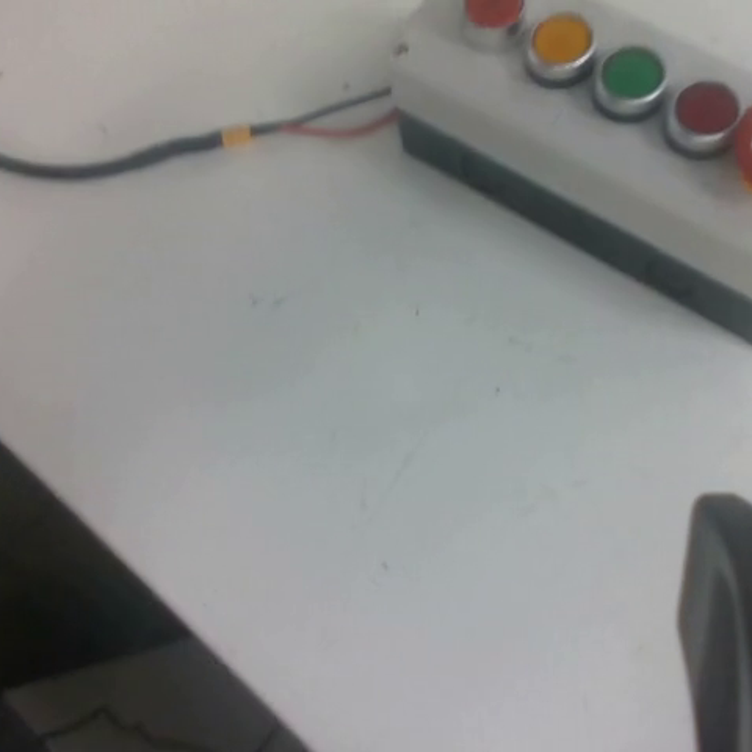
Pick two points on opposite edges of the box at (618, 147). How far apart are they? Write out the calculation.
Physical size ≈ 9.4 cm
Opposite edges: (568, 240), (679, 39)
Apparent size = √((679 - 568)² + (240 - 39)²) = 230 px
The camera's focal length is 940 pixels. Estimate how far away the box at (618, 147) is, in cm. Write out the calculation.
Depth = focal length · physical size / apparent size = 940 · 9.4 / 230 = 38.4 cm
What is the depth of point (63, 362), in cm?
45.2
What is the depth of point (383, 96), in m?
0.476
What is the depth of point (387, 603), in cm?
39.1
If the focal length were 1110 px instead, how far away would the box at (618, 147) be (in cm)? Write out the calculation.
Depth = focal length · physical size / apparent size = 1110 · 9.4 / 230 = 45.4 cm
